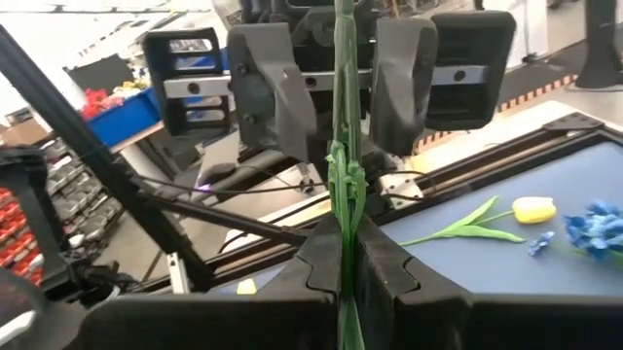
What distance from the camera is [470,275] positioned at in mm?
408

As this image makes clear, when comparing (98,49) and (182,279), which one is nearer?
(182,279)

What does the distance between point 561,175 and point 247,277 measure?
0.55 metres

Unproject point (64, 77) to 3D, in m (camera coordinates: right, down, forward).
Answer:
(-2.802, -1.127, 3.482)

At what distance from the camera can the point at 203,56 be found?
16.6 cm

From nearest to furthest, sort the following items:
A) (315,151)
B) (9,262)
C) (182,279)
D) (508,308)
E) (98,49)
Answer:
(508,308), (315,151), (182,279), (9,262), (98,49)

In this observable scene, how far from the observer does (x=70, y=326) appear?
129.1 centimetres

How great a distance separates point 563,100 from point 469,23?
8.335ft

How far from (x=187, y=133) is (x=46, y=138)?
4.36 m

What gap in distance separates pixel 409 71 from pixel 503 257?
37.5cm

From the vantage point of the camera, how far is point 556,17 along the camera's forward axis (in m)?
3.26

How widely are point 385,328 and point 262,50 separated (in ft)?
0.41

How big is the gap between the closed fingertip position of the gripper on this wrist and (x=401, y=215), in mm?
468

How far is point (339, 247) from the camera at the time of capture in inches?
3.12

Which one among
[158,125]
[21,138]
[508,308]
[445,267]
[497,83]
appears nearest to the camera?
[508,308]

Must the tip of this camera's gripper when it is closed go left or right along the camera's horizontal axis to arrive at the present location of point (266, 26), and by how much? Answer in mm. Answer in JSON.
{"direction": "left", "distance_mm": 33}

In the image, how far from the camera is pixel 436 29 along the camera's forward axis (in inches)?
6.24

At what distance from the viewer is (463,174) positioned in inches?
22.11

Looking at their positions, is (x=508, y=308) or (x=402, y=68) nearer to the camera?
(x=508, y=308)

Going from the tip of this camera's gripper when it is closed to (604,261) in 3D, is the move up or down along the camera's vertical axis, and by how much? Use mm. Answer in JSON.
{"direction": "down", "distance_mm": 73}

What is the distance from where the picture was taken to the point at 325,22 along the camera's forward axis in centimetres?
16.8

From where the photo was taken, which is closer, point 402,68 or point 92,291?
point 402,68

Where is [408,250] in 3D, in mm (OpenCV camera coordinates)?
(145, 113, 489)

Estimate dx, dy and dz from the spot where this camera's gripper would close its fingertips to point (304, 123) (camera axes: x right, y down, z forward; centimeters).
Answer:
(-1.5, -3.8, 0.6)

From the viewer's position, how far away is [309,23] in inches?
6.62

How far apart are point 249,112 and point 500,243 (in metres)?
0.41

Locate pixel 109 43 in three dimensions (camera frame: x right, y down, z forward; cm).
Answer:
(-247.6, -162.2, 375.0)
